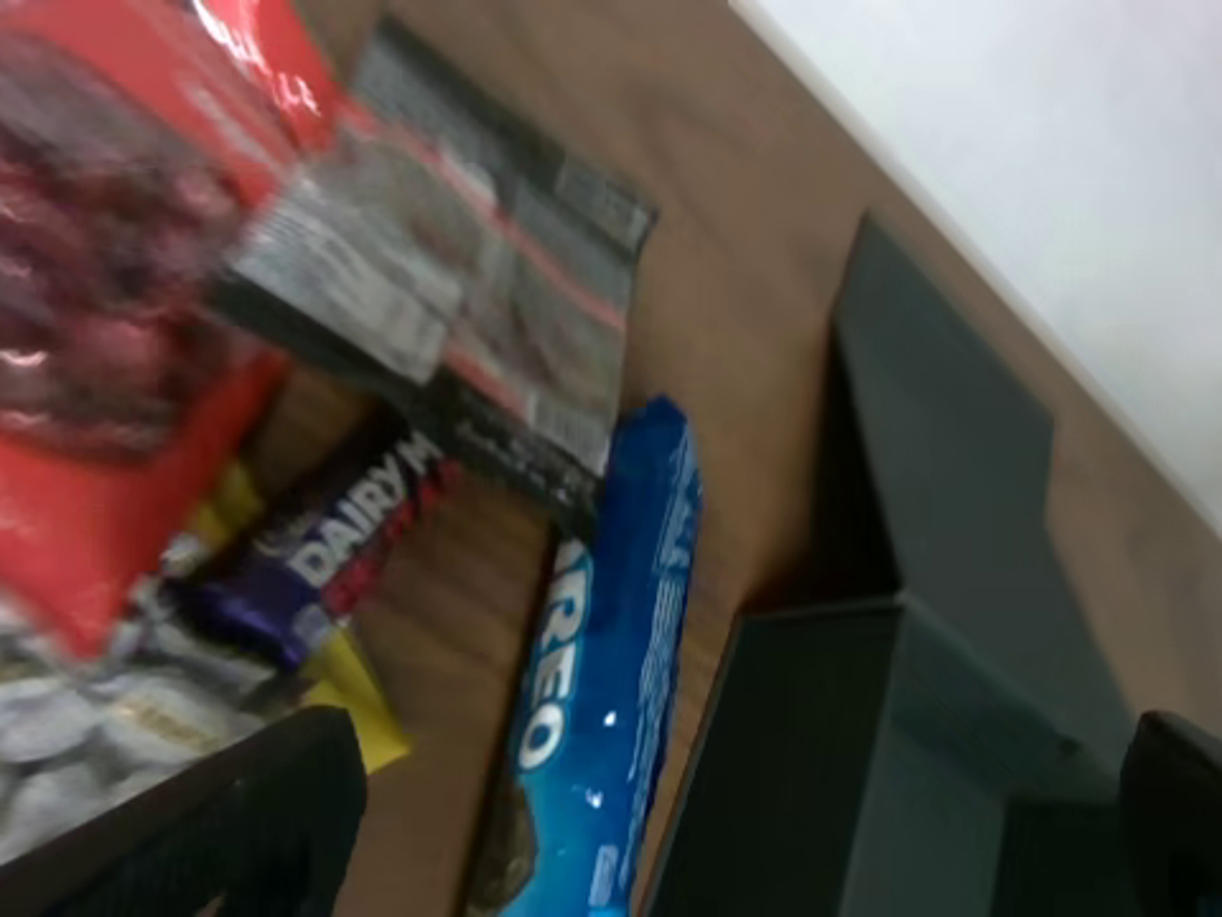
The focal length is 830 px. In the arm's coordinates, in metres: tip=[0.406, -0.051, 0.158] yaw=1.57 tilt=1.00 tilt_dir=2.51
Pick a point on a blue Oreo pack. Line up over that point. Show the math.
Blue Oreo pack: at (561, 844)
Where the gripper would land: (291, 720)
Error right in the image ~ 0.059 m
Error up in the image ~ -0.031 m
Image right, in the arm's axes = (cos(yaw), sin(yaw)) = (cos(1.57), sin(1.57)) = (0.001, 1.000)
Image up, in the arm's axes = (-sin(yaw), cos(yaw)) = (-1.000, 0.001)
Move = error right * image right + error up * image up = 0.059 * (0.001, 1.000) + (-0.031) * (-1.000, 0.001) = (0.031, 0.059) m
Target = tip + move = (0.406, -0.051) + (0.031, 0.059) = (0.437, 0.008) m
Distance to move = sqrt(0.031**2 + 0.059**2) = 0.067 m
Lined up to begin with (within 0.02 m)? 0.067 >= 0.02, so no
